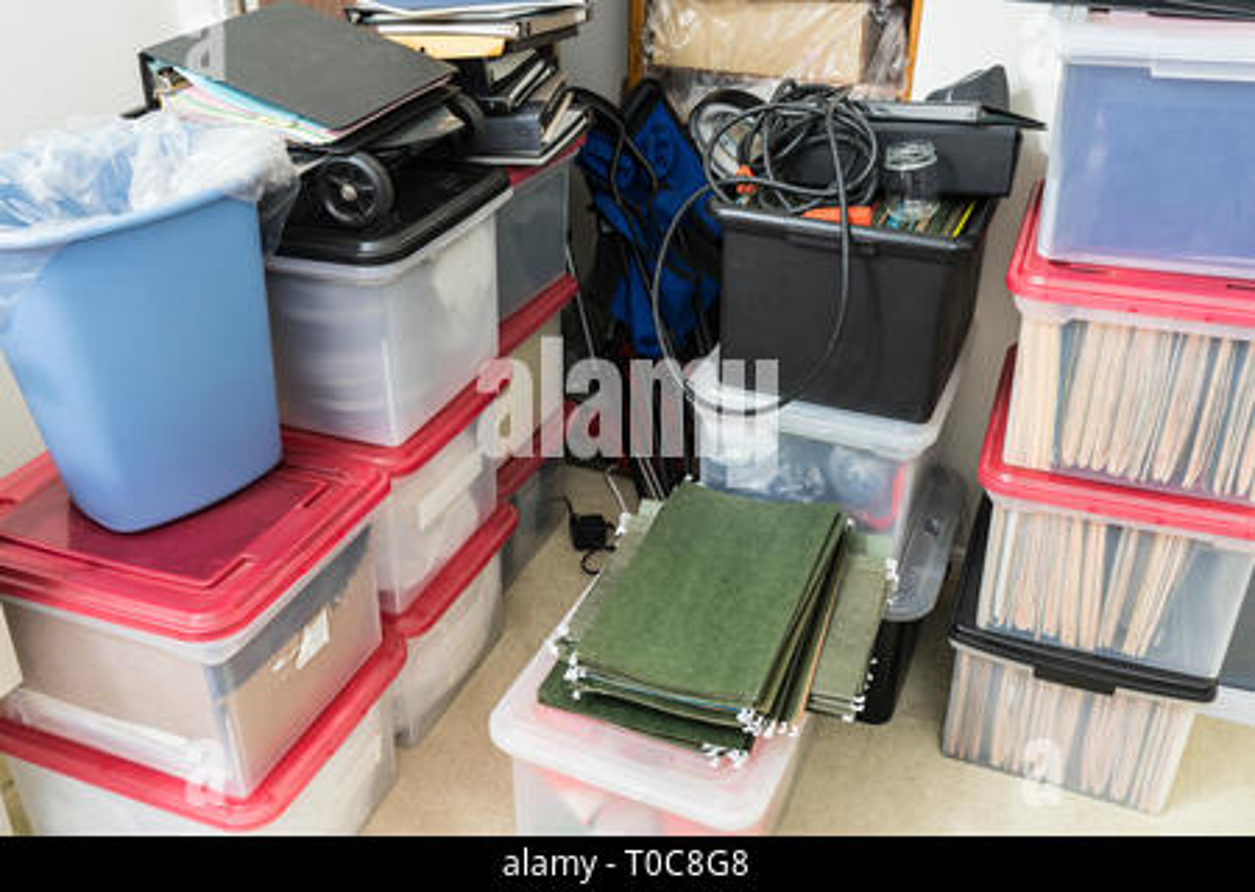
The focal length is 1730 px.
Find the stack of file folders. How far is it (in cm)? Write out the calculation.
Pixel: (712, 623)
Endpoints: (545, 703), (849, 553)
Span in pixels = sqrt((849 - 545)**2 + (703 - 553)**2) = 339 px
Physical span ~ 43.5 cm
Distance = focal length * physical span / span in pixels = 1730 * 43.5 / 339 = 222.0 cm
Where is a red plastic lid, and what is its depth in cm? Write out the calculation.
Pixel: (419, 441)
Endpoints: (294, 461), (508, 380)
Span in pixels = sqrt((508 - 294)**2 + (461 - 380)**2) = 229 px
Physical span ~ 32.1 cm
Distance = focal length * physical span / span in pixels = 1730 * 32.1 / 229 = 242.5 cm
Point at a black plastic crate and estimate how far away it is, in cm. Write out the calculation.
Pixel: (877, 313)
Endpoints: (723, 285), (969, 327)
Span in pixels = sqrt((969 - 723)**2 + (327 - 285)**2) = 250 px
Physical span ~ 33.2 cm
Distance = focal length * physical span / span in pixels = 1730 * 33.2 / 250 = 229.7 cm
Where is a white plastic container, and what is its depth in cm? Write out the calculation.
Pixel: (631, 776)
Endpoints: (495, 742), (785, 804)
Span in pixels = sqrt((785 - 495)**2 + (804 - 742)**2) = 297 px
Physical span ~ 37.0 cm
Distance = focal length * physical span / span in pixels = 1730 * 37.0 / 297 = 215.5 cm
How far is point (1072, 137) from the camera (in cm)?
212.8
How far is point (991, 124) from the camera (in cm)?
227.9
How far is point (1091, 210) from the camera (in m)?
2.15
